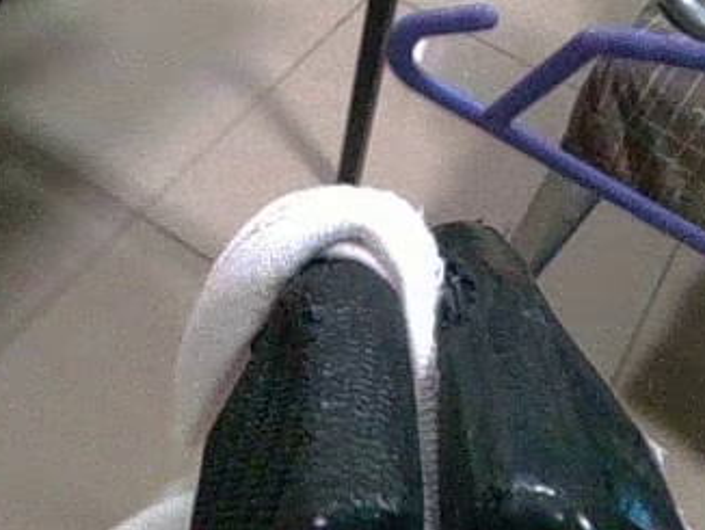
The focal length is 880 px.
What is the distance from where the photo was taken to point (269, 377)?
0.236 ft

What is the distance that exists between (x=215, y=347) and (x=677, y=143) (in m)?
0.691

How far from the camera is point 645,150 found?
0.737 meters

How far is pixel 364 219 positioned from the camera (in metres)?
0.082

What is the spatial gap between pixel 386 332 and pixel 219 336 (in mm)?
22

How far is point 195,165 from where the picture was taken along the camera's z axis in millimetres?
1117

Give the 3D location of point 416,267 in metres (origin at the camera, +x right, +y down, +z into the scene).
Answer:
(0.005, 0.000, 0.078)

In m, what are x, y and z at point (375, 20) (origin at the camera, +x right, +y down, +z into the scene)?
(0.022, -0.243, 0.869)

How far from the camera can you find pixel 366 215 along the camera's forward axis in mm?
82

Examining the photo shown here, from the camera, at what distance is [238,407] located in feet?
0.240

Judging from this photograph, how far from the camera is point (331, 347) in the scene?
2.77 inches

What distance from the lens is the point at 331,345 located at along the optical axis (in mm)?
70

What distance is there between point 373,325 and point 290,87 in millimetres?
1172

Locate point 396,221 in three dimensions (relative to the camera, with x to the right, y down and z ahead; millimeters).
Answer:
(4, -4, 81)

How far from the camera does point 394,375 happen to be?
2.76 inches
